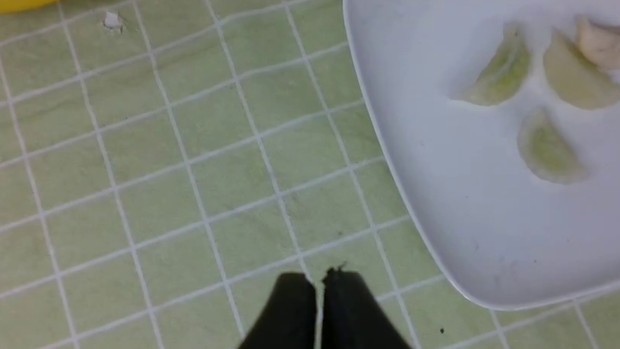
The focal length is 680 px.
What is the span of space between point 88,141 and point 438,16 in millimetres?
236

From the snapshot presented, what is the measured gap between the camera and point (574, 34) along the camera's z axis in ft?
1.400

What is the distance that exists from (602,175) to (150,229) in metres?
0.275

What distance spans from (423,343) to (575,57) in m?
0.192

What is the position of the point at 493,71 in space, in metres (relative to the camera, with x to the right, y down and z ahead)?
(0.112, -0.063, 0.419)

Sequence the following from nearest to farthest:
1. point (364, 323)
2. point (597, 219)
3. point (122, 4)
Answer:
point (364, 323) → point (597, 219) → point (122, 4)

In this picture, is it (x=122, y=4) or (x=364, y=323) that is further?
(x=122, y=4)

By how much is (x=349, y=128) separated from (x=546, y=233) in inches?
5.19

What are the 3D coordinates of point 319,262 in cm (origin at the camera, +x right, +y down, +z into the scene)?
(0.6, 5.3, 41.5)

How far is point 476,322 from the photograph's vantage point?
405mm

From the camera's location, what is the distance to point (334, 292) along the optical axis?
0.352 feet

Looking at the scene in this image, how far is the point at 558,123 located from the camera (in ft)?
1.369

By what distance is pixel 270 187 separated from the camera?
1.392 feet

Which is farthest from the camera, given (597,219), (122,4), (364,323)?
(122,4)

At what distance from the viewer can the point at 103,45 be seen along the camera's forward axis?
17.60 inches

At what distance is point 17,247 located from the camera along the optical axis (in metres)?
0.425

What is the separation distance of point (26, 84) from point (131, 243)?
128mm

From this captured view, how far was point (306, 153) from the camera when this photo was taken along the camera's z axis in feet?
1.398

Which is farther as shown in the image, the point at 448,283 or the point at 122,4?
the point at 122,4

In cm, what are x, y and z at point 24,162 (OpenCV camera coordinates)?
(-18.1, -0.8, 43.5)

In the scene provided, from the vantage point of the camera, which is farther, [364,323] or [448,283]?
[448,283]

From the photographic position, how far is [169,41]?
44.5 cm

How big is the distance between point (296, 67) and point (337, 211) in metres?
0.097
